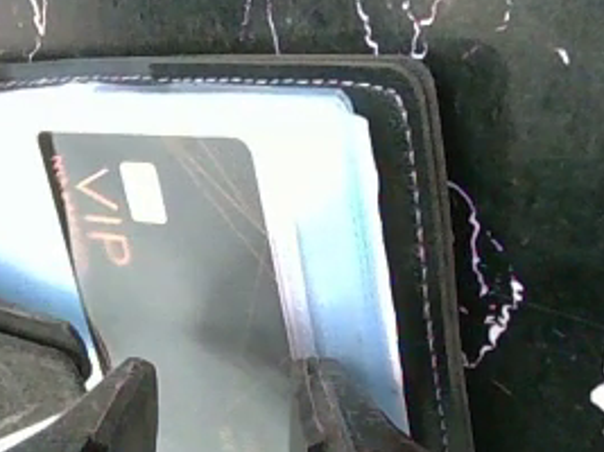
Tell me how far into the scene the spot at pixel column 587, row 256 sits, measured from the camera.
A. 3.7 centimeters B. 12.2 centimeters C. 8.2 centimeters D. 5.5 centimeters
B. 12.2 centimeters

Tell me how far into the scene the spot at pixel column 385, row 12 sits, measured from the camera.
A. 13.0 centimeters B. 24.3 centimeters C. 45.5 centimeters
A. 13.0 centimeters

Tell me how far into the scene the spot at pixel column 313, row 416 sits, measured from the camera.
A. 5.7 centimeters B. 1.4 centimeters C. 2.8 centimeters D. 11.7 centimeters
D. 11.7 centimeters

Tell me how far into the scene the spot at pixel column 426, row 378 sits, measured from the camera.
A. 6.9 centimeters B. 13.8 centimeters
B. 13.8 centimeters

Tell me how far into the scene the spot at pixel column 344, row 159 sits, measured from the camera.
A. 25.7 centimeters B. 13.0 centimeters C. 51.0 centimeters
B. 13.0 centimeters

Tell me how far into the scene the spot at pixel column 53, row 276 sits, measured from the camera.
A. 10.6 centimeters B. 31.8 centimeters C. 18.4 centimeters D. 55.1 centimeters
C. 18.4 centimeters

